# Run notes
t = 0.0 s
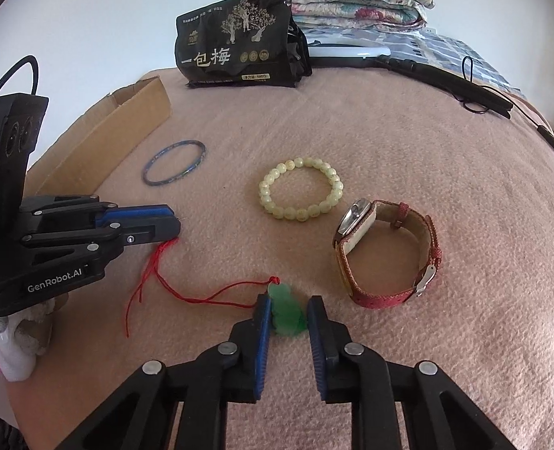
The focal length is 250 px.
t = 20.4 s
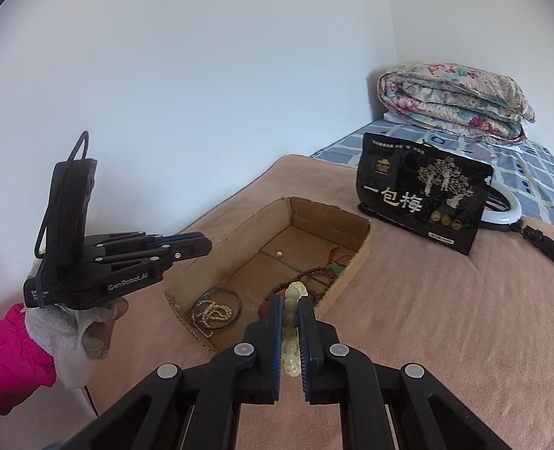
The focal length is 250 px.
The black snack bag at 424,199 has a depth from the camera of thirty-five centimetres.
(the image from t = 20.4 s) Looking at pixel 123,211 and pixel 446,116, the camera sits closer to pixel 123,211.
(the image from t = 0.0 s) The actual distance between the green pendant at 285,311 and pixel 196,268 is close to six centimetres.
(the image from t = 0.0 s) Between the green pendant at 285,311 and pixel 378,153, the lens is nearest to the green pendant at 285,311.
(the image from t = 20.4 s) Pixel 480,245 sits thirty-two centimetres from the camera.
